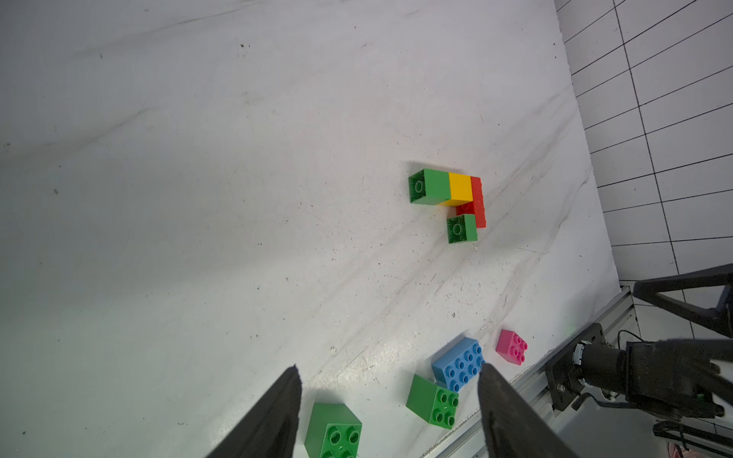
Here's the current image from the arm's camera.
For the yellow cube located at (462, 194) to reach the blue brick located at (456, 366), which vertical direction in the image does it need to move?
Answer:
down
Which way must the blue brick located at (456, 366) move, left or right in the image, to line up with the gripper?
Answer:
left
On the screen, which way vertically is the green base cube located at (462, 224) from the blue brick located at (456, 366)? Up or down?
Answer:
up
